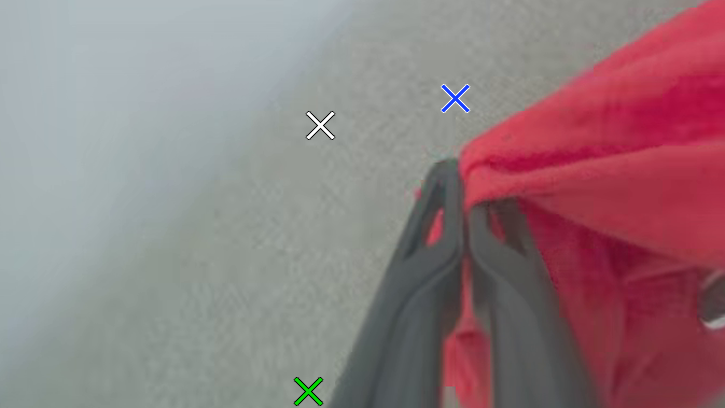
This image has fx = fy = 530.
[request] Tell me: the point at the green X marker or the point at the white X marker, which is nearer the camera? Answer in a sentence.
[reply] Comparing how far the point at the green X marker and the point at the white X marker are from the camera, the nearer is the point at the green X marker.
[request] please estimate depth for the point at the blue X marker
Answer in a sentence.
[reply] The camera sees the point at the blue X marker at a depth of 10.1 inches.
